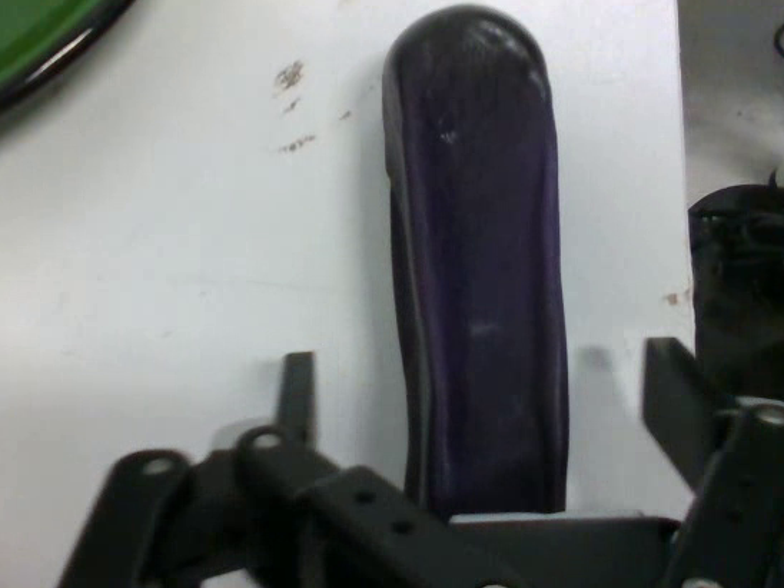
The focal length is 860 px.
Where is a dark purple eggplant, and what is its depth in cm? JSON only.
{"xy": [481, 251], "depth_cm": 19.6}
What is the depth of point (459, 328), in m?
0.193
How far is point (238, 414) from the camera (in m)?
0.206
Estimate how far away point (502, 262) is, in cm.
19.6
